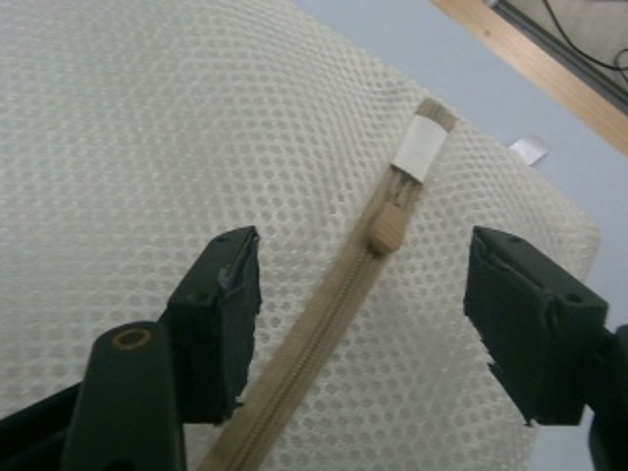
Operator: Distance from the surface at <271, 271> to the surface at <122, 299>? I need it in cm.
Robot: 3.6
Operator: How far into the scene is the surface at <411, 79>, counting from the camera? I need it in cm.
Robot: 16.0
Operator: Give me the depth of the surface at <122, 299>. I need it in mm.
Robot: 102
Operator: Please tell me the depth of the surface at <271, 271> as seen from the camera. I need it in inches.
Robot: 4.5
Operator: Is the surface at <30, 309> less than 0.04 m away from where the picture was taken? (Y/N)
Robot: N.
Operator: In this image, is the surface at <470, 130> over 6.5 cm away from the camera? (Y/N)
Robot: Y.
